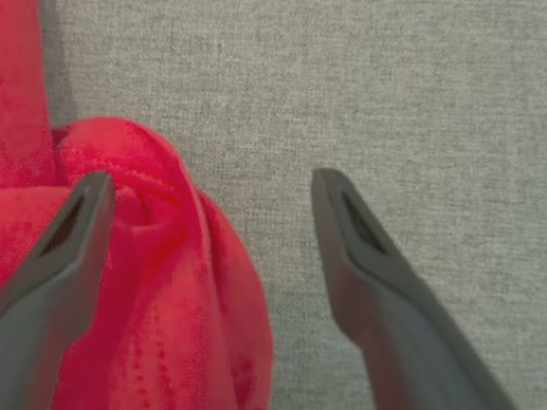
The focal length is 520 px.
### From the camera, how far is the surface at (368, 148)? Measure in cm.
roughly 16.2 centimetres

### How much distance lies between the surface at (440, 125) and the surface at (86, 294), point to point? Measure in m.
roughly 0.121 metres

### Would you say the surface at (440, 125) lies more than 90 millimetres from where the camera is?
yes

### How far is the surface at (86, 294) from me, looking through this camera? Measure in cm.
roughly 8.3 centimetres

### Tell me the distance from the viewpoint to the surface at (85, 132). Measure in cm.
roughly 12.4 centimetres

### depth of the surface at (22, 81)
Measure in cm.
roughly 11.4 centimetres

